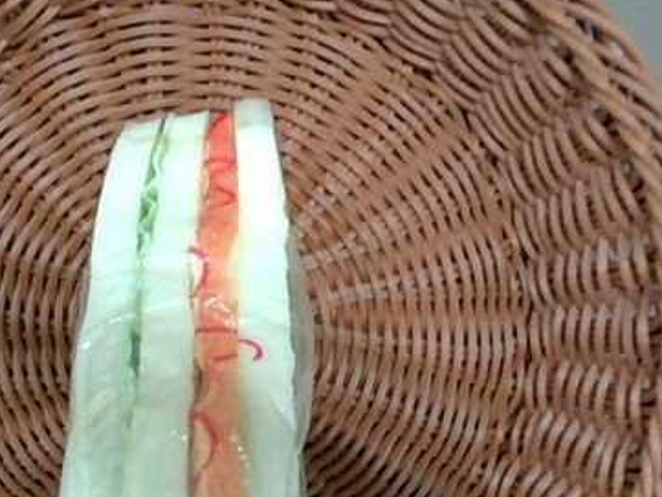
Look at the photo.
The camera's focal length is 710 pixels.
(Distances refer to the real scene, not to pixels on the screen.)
line length pixel (637, 145) to pixel (378, 43)	0.090 meters
more distant: the sandwich at pixel (193, 408) or pixel (637, 145)	Pixel (637, 145)
pixel (529, 189) camera depth	0.235 meters
farther object (pixel (378, 43) | pixel (272, 283))	Pixel (378, 43)
